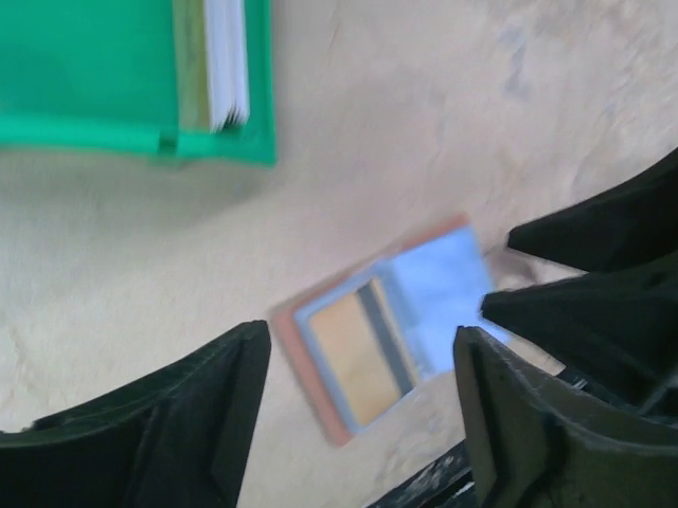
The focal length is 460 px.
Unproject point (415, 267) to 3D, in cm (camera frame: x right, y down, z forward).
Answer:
(5.4, 0.9, 31.5)

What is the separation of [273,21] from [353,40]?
5.2cm

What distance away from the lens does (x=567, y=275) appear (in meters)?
0.376

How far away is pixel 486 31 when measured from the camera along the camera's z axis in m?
0.335

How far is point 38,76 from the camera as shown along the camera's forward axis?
0.781 ft

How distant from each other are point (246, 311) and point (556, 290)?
17.8 centimetres

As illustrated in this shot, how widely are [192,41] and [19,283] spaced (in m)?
0.147

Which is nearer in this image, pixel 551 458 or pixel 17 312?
pixel 551 458

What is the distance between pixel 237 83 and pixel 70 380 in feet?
0.580

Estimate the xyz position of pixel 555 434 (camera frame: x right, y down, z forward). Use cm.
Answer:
(3.2, 2.7, 6.4)

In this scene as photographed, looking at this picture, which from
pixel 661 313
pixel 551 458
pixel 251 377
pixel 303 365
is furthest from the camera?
pixel 303 365

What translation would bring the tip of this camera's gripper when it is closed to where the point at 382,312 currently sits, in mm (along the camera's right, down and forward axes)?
(23, 15, 162)

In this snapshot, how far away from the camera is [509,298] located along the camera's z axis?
0.207 m

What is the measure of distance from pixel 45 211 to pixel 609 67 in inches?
17.41

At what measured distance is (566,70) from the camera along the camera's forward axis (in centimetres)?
36.7

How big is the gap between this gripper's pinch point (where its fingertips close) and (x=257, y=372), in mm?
34

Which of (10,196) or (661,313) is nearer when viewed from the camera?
(661,313)

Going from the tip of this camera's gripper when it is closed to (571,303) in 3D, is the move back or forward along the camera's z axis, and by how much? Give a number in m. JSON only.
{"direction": "forward", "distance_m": 0.038}

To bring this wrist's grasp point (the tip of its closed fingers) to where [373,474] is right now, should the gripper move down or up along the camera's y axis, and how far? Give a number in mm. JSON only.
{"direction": "down", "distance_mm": 133}

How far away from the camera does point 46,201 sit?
24.3cm

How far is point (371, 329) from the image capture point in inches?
12.12

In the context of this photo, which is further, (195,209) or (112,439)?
(195,209)

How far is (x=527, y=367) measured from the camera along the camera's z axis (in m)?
0.100

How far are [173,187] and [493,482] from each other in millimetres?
226

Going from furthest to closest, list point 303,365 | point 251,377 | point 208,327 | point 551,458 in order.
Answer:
point 303,365 → point 208,327 → point 251,377 → point 551,458

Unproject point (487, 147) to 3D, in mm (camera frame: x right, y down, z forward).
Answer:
(115, -82, 342)

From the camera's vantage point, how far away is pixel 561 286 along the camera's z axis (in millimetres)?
189
